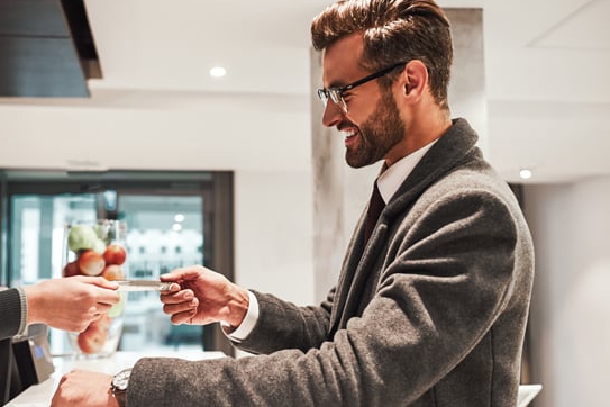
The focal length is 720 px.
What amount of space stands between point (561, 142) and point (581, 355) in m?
2.47

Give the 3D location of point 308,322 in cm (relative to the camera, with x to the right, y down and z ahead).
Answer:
(1, 22, 134)

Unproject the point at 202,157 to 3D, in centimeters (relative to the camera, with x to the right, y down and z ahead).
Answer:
(-87, -39, 618)

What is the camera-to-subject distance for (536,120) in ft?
16.4

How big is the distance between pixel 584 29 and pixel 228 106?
2198mm

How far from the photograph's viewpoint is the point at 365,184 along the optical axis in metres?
3.22

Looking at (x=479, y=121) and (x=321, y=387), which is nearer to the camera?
(x=321, y=387)

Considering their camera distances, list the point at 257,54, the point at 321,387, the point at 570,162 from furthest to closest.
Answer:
the point at 570,162
the point at 257,54
the point at 321,387

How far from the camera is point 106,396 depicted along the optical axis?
953 millimetres

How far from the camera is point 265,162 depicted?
6.41 m

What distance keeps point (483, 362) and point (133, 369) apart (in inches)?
18.9

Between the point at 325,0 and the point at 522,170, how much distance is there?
3.96m

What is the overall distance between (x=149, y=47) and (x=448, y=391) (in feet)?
10.1

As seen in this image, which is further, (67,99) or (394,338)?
(67,99)

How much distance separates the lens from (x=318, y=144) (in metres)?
3.59

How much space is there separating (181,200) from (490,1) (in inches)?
169

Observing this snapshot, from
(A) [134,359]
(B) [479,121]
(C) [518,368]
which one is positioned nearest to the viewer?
(C) [518,368]

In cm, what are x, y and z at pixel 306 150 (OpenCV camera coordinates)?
(1, -43, 589)

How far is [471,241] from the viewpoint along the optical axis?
96 centimetres

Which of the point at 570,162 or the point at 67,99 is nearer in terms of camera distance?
the point at 67,99

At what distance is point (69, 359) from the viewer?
269 cm

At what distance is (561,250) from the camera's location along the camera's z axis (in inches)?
287

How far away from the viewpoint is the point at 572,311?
280 inches
